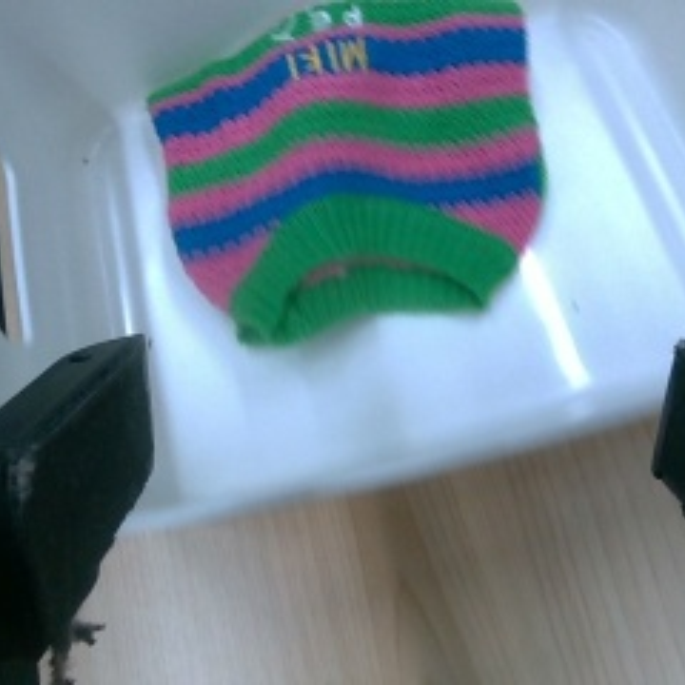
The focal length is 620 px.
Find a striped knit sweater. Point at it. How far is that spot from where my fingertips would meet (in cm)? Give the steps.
Where the fingertips would meet: pixel (390, 378), depth ≈ 11.2 cm
Striped knit sweater: pixel (358, 152), depth ≈ 23.0 cm
Forward = object depth − fingertip depth = 23.0 − 11.2 = 11.8 cm
Right of the fingertips ≈ -0.3 cm
Down from the fingertips ≈ -7.7 cm
Total distance = √(forward² + right² + down²) = √(11.8² + (-0.3)² + (-7.7)²) = 14.1 cm
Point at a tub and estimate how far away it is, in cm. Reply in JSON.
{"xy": [652, 215], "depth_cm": 25.5}
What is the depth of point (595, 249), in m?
0.25
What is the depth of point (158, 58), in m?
0.26
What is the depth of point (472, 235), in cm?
24.6
